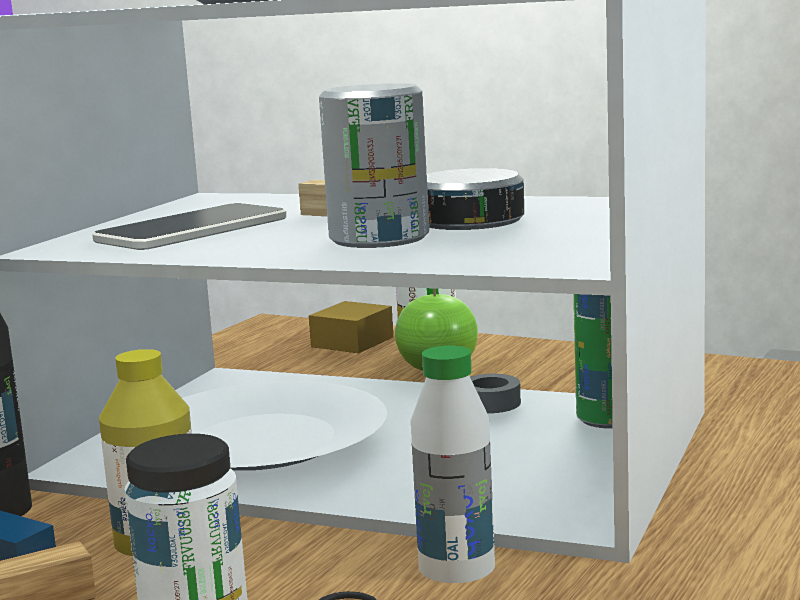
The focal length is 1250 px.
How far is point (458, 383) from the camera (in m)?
0.757
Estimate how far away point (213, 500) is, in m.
0.708
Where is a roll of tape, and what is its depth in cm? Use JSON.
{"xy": [498, 392], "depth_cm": 104.8}
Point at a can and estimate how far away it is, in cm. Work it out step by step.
Pixel: (374, 164)
Endpoints: (370, 84), (378, 247)
Apparent size = sqrt((378 - 370)^2 + (247 - 84)^2) = 163 px
True size: about 11.4 cm
Distance from the camera = focal length * true size / apparent size = 1250 * 11.4 / 163 = 87.4 cm
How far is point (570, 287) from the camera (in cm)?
75.9
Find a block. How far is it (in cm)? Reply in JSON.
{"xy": [351, 326], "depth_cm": 128.0}
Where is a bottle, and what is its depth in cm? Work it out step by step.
Pixel: (452, 471)
Endpoints: (445, 346), (458, 582)
Apparent size = sqrt((458 - 445)^2 + (582 - 346)^2) = 236 px
True size: about 14.8 cm
Distance from the camera = focal length * true size / apparent size = 1250 * 14.8 / 236 = 78.4 cm
